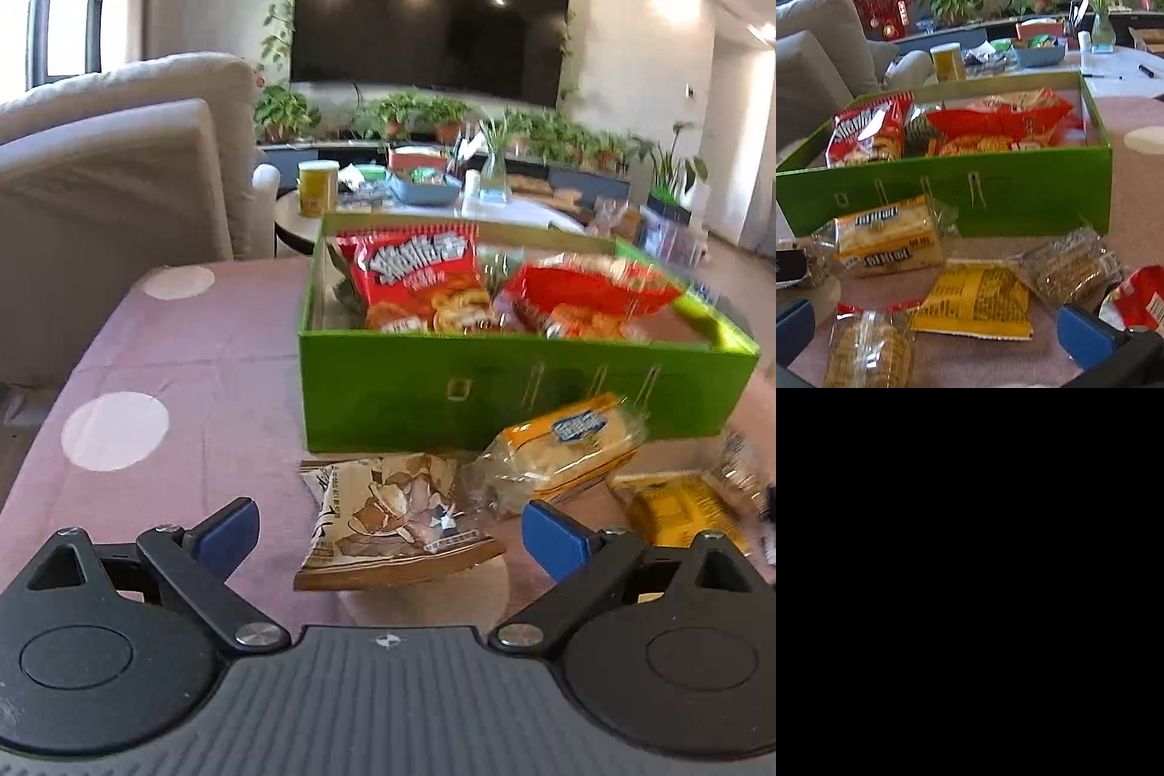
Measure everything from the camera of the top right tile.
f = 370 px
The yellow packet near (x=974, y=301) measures 5.8 cm across.
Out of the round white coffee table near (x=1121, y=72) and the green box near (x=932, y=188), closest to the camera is the green box.
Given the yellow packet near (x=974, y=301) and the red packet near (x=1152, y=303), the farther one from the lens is the yellow packet.
